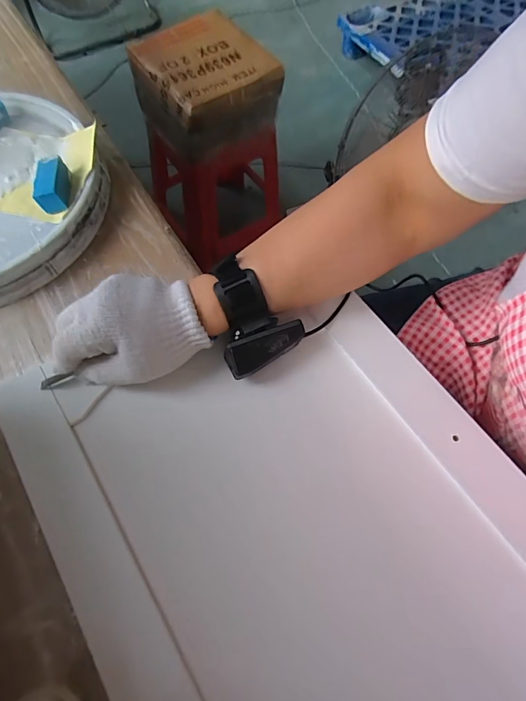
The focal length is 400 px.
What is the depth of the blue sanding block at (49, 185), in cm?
41.7
